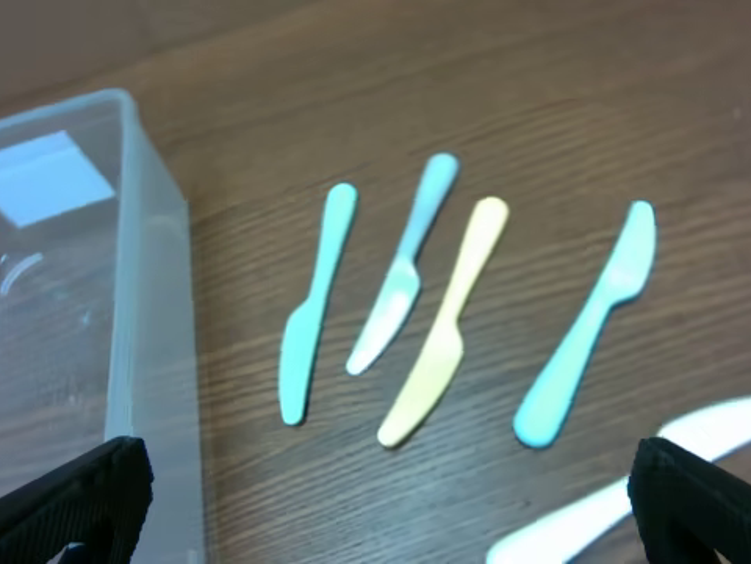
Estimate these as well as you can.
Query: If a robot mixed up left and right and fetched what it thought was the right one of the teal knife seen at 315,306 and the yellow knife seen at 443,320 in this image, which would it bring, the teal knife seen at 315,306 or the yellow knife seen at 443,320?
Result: the teal knife
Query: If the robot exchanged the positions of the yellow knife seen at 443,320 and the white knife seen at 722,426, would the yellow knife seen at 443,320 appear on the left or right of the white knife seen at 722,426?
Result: right
